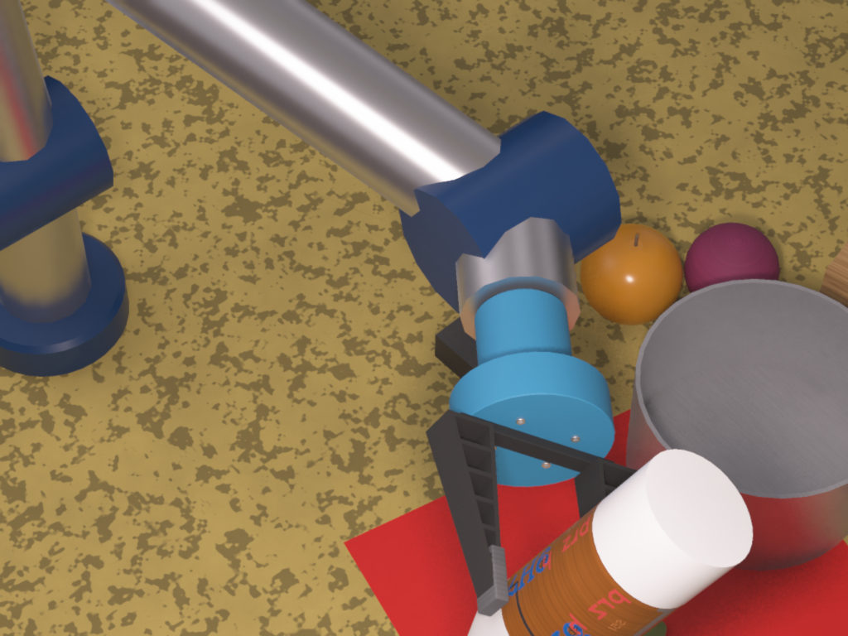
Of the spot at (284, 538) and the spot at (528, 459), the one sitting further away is the spot at (284, 538).
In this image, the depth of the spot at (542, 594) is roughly 0.96 metres.
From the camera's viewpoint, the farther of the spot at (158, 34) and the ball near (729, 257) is the ball near (729, 257).
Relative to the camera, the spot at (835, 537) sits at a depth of 1.35 metres.
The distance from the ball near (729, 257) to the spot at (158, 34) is 0.47 metres.
